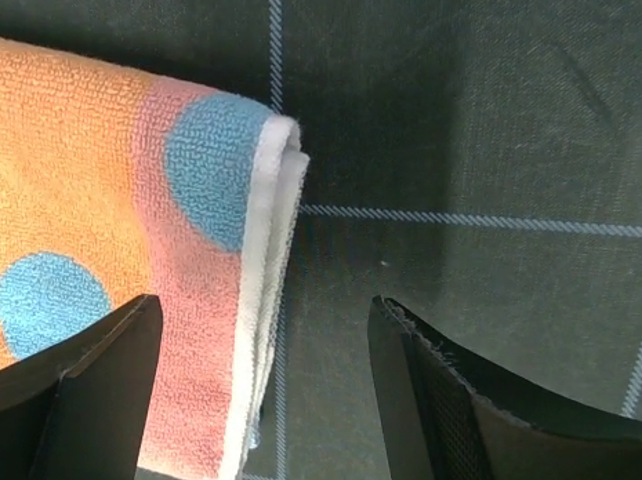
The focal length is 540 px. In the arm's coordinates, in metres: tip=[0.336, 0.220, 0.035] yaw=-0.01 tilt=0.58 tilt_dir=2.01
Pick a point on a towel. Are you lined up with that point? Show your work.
Towel: pixel (20, 186)
Going straight down, the gripper lands at: (262, 310)
Offset right in the picture ~ -0.070 m
Offset up in the picture ~ 0.030 m
Picture right, in the arm's axes = (cos(yaw), sin(yaw)) = (cos(-0.01), sin(-0.01)) = (1.000, -0.010)
Picture up, in the arm's axes = (-sin(yaw), cos(yaw)) = (0.010, 1.000)
Move = offset right * picture right + offset up * picture up = -0.070 * (1.000, -0.010) + 0.030 * (0.010, 1.000) = (-0.070, 0.031) m
New position = tip + move = (0.336, 0.220) + (-0.070, 0.031) = (0.266, 0.251) m
Length of the move = sqrt((-0.070)**2 + 0.031**2) = 0.077 m
Lined up (within 0.02 m)? 0.077 >= 0.02, so no
